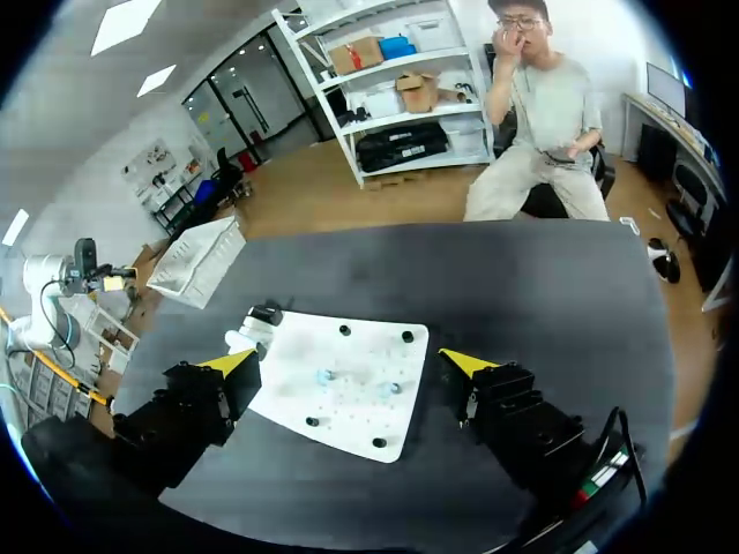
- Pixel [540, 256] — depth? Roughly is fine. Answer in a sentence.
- The range from the camera to pixel [540, 256] is 10 in.
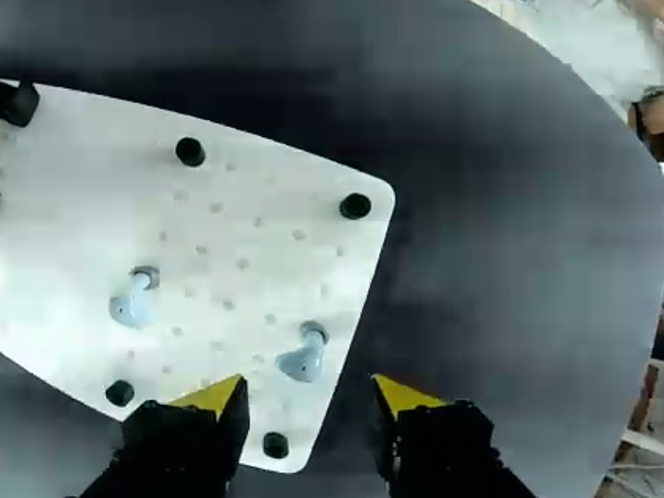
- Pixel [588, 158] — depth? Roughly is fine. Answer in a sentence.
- The range from the camera to pixel [588, 158] is 8 in.
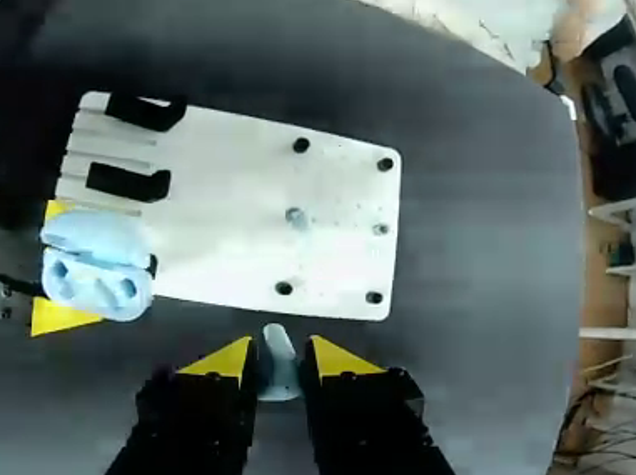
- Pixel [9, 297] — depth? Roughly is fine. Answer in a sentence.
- The range from the camera to pixel [9, 297] is 5 in.
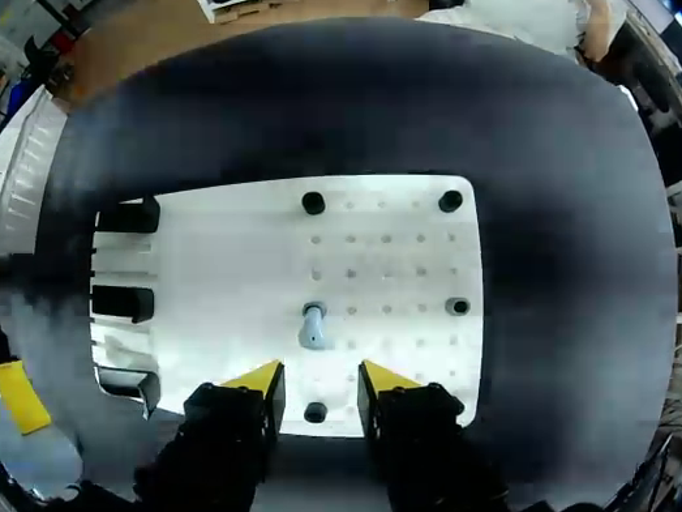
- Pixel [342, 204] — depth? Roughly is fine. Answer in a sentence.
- The range from the camera to pixel [342, 204] is 6 in.
